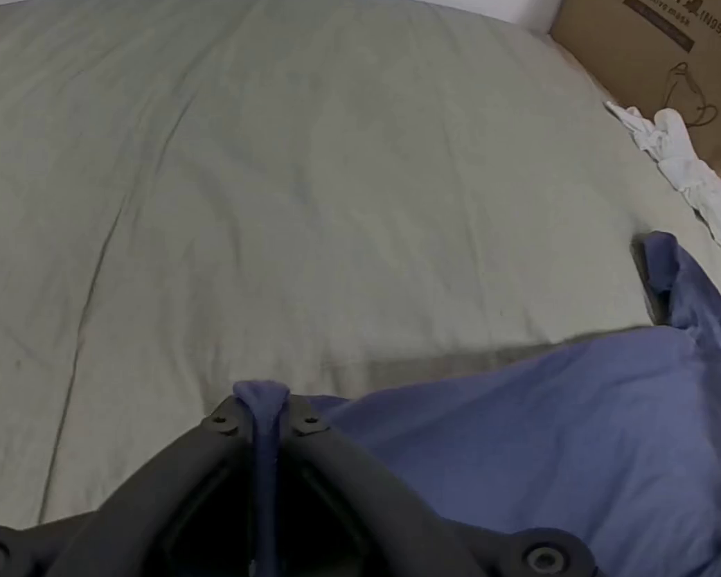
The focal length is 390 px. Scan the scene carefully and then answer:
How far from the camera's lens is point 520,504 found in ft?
0.691

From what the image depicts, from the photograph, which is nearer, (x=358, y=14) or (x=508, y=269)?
(x=508, y=269)

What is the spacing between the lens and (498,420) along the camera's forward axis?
0.234 meters

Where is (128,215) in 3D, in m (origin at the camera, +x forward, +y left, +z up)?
(0.244, 0.165, 0.050)

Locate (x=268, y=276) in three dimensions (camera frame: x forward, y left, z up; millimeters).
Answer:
(252, 60, 7)

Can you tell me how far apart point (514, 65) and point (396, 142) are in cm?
41.8

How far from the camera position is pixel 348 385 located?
231mm

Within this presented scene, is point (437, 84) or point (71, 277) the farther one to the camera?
point (437, 84)

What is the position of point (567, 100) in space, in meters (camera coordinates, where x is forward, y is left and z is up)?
(0.576, -0.374, 0.298)

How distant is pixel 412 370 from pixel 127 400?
0.169m

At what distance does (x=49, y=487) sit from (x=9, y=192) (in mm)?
234

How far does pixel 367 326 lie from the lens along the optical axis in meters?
0.254

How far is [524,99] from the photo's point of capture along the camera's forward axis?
0.519 metres

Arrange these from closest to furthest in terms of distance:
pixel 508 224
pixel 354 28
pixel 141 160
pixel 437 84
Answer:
1. pixel 141 160
2. pixel 508 224
3. pixel 437 84
4. pixel 354 28

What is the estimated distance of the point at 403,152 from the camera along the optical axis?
0.361 m

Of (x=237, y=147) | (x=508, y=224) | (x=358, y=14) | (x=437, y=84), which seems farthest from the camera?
(x=358, y=14)

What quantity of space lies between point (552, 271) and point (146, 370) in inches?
12.79

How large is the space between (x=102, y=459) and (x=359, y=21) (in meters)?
0.659

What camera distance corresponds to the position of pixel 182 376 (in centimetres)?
20.3

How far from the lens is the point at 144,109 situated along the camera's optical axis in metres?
0.307

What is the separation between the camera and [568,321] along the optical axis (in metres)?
0.306

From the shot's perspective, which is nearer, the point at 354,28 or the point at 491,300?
the point at 491,300

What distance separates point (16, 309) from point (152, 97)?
0.252 metres
